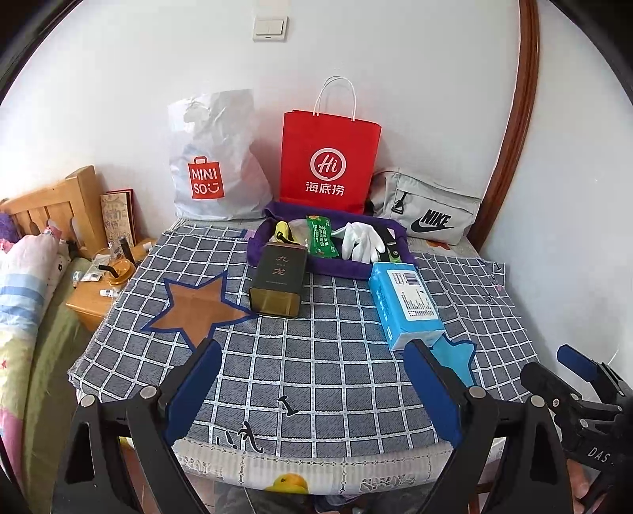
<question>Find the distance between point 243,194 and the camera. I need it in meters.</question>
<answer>0.522</answer>
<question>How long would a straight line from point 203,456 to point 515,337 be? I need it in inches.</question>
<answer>24.7</answer>
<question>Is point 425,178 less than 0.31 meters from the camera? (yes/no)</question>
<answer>No</answer>
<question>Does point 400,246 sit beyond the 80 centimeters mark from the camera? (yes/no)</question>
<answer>No</answer>
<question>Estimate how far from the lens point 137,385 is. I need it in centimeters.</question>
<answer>24.9</answer>
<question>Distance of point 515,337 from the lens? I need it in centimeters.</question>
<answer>39.7</answer>
